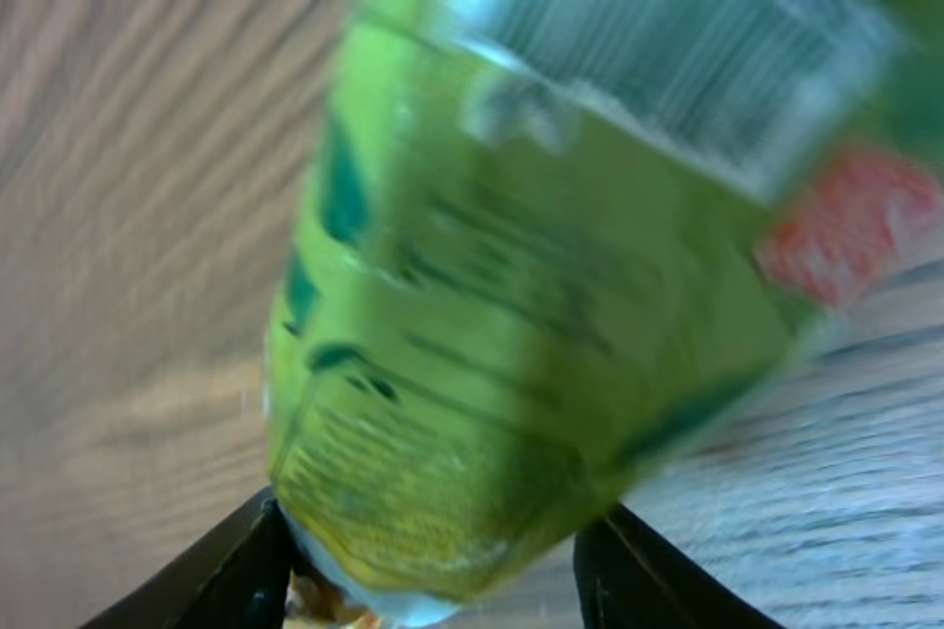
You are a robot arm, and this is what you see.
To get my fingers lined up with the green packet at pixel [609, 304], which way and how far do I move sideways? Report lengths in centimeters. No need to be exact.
right: 2
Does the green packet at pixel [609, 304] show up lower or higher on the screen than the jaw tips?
higher
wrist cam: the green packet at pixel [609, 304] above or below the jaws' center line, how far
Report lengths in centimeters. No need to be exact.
up: 4
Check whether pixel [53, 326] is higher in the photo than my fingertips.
yes
